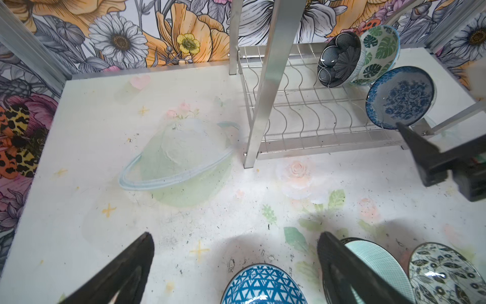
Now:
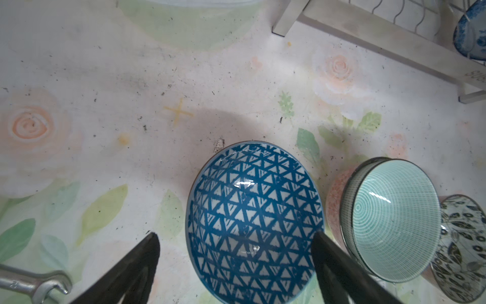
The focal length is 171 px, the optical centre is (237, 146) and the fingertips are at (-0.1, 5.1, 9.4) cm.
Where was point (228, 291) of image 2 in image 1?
out of view
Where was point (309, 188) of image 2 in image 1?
[294, 288]
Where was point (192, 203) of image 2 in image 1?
out of view
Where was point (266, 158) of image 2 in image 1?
[261, 273]
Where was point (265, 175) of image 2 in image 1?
[266, 283]
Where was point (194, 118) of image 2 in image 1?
[210, 251]
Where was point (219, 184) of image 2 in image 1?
[236, 303]
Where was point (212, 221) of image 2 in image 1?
out of view
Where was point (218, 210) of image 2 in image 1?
out of view
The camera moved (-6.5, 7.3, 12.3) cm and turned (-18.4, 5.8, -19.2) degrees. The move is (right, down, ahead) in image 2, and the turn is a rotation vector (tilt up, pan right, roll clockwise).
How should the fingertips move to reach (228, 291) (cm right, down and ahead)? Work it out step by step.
In image 1: out of view, so can't triangulate
Estimated depth ≈ 12.7 cm
Right of the camera ≈ -0.6 cm
Down from the camera ≈ 10.1 cm
From the fingertips = (right, down, depth) − fingertips = (-0.6, 10.1, 12.7) − (-0.1, 5.1, 9.4) = (-0.5, 5.0, 3.3) cm
Would the fingertips close on that exact spot? no
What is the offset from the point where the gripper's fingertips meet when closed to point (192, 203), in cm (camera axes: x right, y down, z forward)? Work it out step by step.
In image 1: out of view, so can't triangulate
Estimated depth ≈ 12.6 cm
Right of the camera ≈ -3.3 cm
Down from the camera ≈ 3.9 cm
From the fingertips = (right, down, depth) − fingertips = (-3.3, 3.9, 12.6) − (-0.1, 5.1, 9.4) = (-3.2, -1.2, 3.2) cm
Would the fingertips close on that exact spot? no
